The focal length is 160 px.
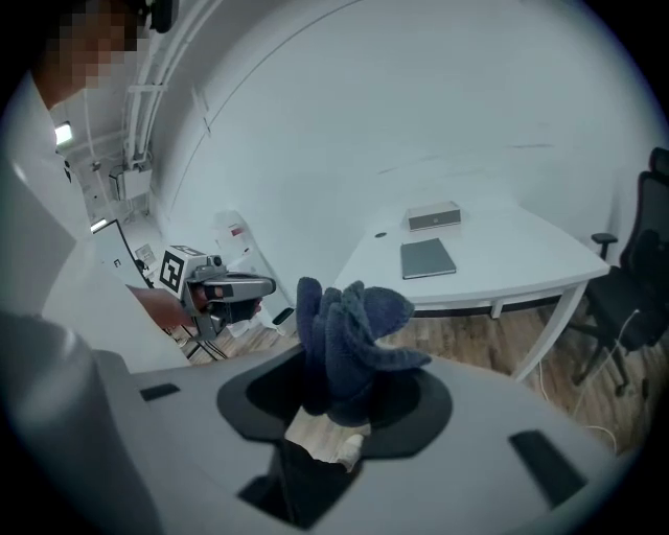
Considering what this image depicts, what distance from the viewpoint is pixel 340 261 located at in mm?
1094

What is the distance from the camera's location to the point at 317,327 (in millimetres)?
95

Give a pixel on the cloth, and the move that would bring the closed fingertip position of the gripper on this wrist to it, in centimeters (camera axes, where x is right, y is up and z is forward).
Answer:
(346, 341), offset (1.3, 1.2, -2.5)

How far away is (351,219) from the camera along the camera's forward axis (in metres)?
0.90

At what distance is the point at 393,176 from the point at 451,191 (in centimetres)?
29.3

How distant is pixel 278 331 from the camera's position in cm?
137.3

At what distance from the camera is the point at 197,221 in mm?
1526

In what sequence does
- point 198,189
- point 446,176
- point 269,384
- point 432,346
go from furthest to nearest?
point 198,189
point 432,346
point 446,176
point 269,384

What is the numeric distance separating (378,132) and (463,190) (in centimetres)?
49.0

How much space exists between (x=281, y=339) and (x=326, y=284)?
0.70m

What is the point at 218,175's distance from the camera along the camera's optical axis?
1.05m

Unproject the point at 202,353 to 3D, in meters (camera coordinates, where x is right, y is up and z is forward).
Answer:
(-1.776, -1.167, 1.573)

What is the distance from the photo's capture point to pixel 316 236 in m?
1.05

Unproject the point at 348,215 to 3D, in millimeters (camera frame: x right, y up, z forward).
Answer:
(75, 294, 893)

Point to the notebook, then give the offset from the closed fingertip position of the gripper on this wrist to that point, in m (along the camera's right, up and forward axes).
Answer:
(428, 257), offset (0.291, 0.080, 0.340)

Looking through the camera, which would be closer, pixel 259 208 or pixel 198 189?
pixel 259 208

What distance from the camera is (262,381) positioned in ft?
0.20

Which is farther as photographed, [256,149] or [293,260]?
[293,260]

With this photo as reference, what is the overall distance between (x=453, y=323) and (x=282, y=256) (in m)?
1.36
